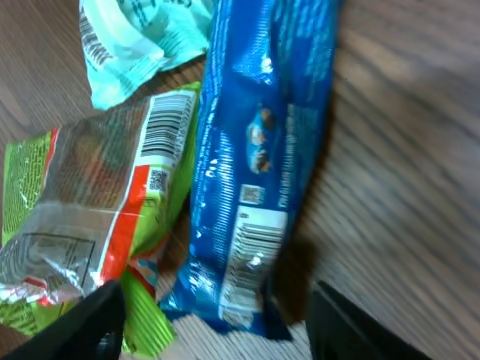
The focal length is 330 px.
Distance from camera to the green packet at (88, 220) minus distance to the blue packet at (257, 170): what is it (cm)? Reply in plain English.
The green packet at (88, 220) sits deeper in the scene than the blue packet at (257, 170), by 2.0 cm.
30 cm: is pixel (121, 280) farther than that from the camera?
No
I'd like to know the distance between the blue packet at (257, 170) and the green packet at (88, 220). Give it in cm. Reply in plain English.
Between the blue packet at (257, 170) and the green packet at (88, 220), the distance is 7.2 cm.
